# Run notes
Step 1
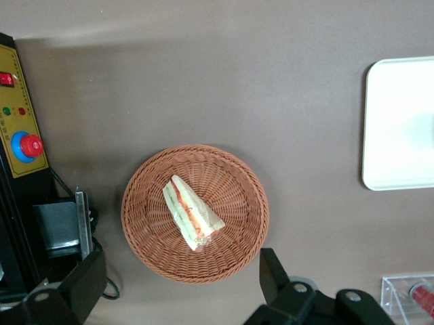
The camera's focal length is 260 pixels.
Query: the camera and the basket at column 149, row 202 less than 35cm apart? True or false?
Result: False.
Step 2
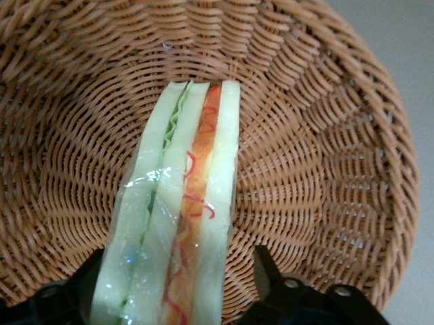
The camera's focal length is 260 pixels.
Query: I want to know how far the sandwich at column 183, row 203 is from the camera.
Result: 11.5cm.
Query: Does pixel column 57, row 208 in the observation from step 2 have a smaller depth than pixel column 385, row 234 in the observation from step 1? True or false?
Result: True.
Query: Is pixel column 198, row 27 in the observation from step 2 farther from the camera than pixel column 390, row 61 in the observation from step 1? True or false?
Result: False.
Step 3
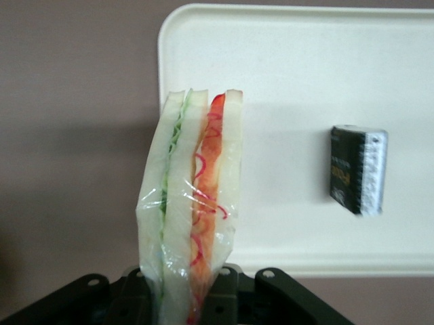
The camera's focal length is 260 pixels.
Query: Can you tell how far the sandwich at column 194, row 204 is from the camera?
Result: 11.4cm.
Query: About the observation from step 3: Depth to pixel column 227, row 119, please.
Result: 13.8cm.
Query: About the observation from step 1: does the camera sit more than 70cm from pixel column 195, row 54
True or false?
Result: False.
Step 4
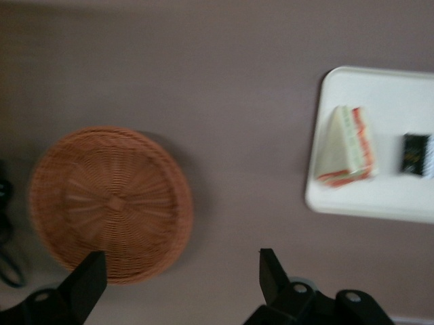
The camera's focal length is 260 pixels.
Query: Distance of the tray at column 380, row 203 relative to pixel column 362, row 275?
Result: 15.1cm.
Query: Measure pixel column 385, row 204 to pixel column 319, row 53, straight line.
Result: 30.8cm.
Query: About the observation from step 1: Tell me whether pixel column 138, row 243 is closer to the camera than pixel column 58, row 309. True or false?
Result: False.
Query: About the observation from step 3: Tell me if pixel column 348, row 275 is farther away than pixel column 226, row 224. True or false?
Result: True.
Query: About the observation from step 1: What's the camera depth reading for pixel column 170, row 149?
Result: 49.5cm.
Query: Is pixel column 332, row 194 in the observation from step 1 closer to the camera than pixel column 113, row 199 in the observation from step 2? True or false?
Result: False.
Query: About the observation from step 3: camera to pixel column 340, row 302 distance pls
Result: 31.3cm.
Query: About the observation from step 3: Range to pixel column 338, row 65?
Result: 25.4cm.
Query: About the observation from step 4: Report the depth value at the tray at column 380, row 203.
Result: 49.9cm.
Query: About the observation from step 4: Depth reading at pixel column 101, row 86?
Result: 47.8cm.
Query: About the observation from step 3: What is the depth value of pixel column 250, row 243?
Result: 29.3cm.
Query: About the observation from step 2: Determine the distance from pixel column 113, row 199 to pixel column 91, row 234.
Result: 3.5cm.
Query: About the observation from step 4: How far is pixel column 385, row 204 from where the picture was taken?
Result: 49.9cm.
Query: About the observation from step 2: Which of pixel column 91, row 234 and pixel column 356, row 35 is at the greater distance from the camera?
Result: Pixel column 91, row 234.
